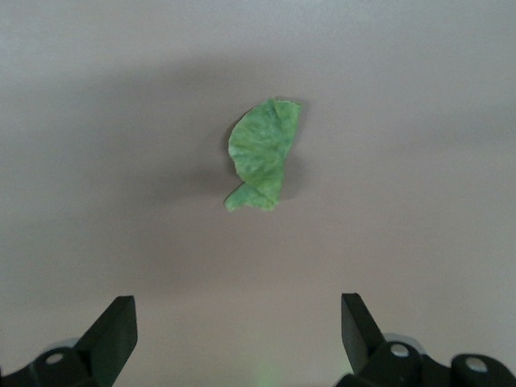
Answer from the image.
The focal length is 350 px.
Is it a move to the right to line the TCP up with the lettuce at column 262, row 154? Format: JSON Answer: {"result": true}
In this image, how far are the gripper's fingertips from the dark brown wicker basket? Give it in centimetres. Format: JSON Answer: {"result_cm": null}
